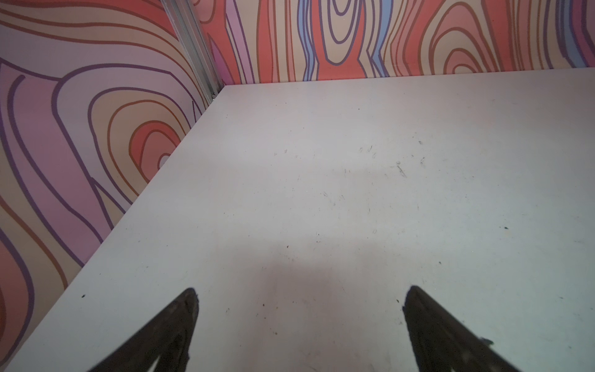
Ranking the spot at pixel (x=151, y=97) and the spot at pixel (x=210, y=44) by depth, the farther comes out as the spot at pixel (x=210, y=44).
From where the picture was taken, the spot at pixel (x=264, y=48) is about 40 cm away.
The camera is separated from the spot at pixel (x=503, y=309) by 14 cm.
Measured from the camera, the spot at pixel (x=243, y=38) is 40 cm away.
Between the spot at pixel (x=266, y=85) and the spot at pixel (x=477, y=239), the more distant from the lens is the spot at pixel (x=266, y=85).
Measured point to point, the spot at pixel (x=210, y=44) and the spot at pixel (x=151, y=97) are 16 cm apart.
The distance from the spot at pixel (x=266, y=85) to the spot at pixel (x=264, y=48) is 7 cm.
